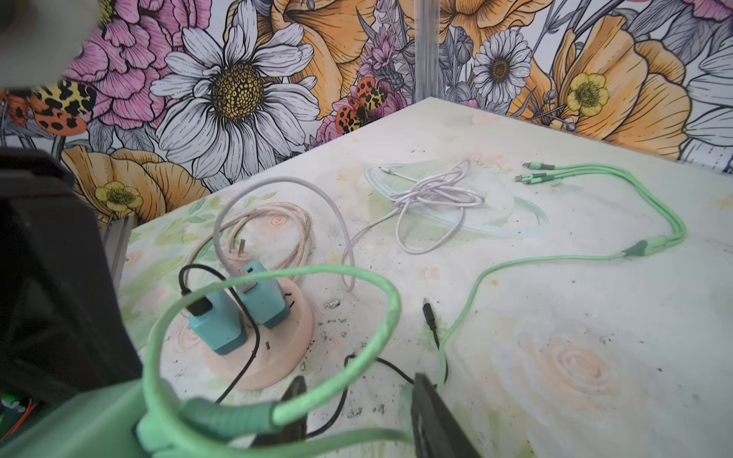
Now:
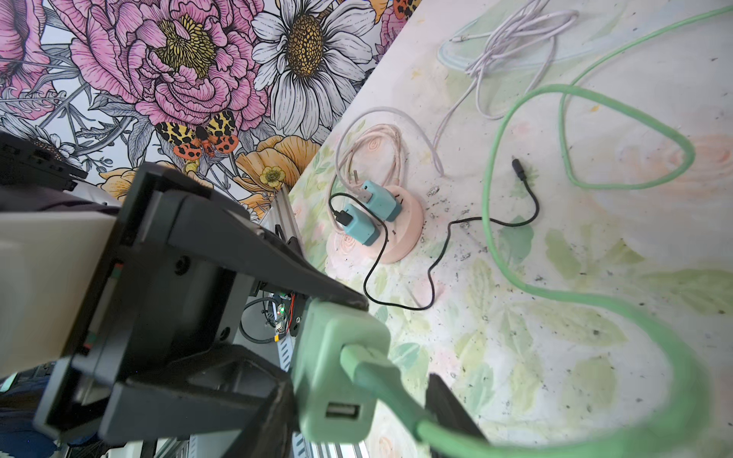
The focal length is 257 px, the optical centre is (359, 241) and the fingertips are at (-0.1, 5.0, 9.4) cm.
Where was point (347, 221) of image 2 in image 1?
[202, 310]
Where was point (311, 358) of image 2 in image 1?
out of view
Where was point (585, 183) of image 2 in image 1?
[490, 357]
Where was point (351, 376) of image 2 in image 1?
out of view
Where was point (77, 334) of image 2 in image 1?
out of view
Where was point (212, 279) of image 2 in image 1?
out of view
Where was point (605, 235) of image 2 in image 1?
[512, 431]
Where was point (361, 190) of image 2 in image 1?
[242, 272]
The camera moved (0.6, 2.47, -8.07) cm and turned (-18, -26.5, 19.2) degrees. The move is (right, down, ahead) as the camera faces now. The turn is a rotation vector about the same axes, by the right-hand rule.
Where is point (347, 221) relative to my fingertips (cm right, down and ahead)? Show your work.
Same point in image 1: (202, 310)
Lens distortion: small, but non-square pixels can throw off triangulation
Depth ≈ 32.1 cm
Right of the camera = (x − centre x) × depth ÷ focal length = (347 − 359) × 32.1 ÷ 257 = -1.5 cm
Down from the camera = (y − centre y) × depth ÷ focal length = (221 − 241) × 32.1 ÷ 257 = -2.5 cm
From the fingertips = (right, down, depth) − fingertips = (-1.5, -2.5, 32.1) − (-0.1, 5.0, 9.4) = (-1.4, -7.5, 22.7) cm
Between the fingers? no
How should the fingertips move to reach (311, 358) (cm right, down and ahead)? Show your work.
Same point in image 1: out of view, so can't triangulate
Depth ≈ 9.1 cm
Right of the camera ≈ -1.7 cm
Down from the camera ≈ 3.9 cm
From the fingertips = (right, down, depth) − fingertips = (-1.7, 3.9, 9.1) − (-0.1, 5.0, 9.4) = (-1.6, -1.1, -0.3) cm
Between the fingers? maybe
